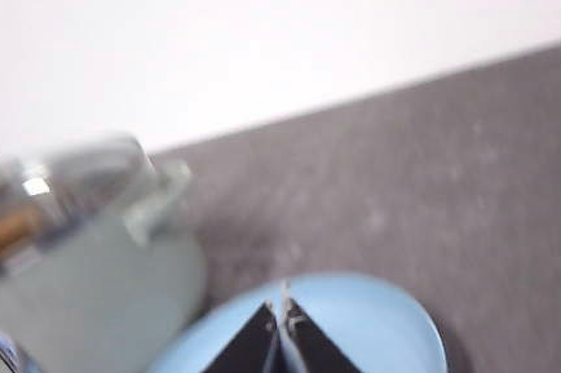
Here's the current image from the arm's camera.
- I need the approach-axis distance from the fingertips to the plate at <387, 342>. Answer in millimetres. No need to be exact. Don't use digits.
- one hundred eighty-nine millimetres
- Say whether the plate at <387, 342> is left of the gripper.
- no
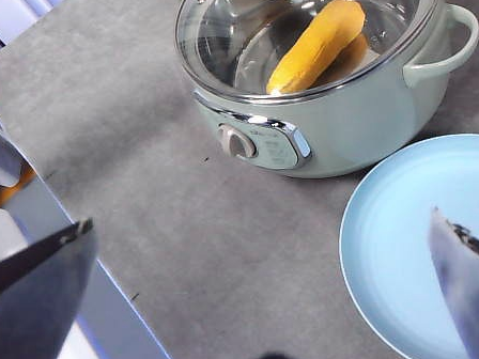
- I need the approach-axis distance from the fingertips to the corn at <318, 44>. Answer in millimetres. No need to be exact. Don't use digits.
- three hundred forty-eight millimetres
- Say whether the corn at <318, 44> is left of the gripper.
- no
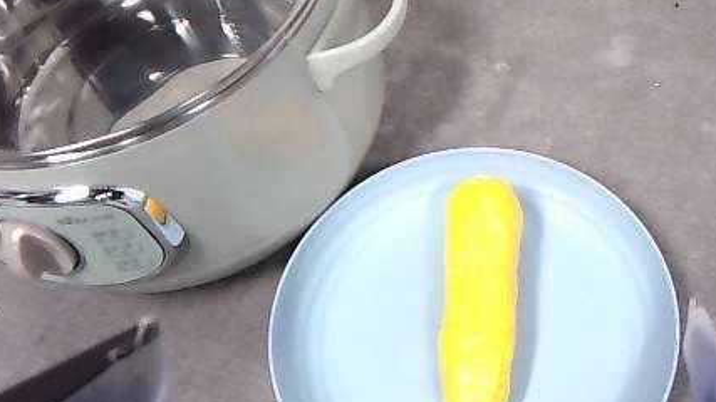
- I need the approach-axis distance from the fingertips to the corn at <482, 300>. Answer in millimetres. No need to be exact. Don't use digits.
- two hundred millimetres
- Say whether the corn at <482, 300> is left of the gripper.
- no
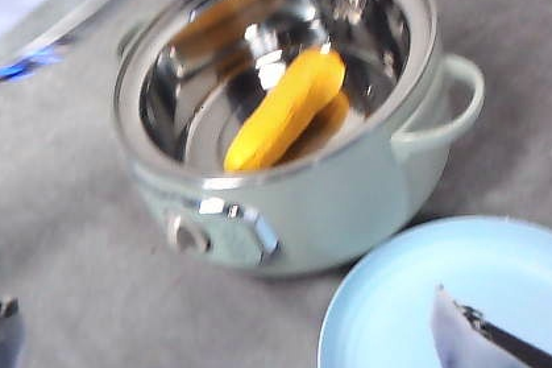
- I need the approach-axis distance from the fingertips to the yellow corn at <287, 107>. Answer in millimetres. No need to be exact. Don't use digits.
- three hundred thirty-eight millimetres
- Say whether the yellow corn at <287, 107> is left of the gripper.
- no
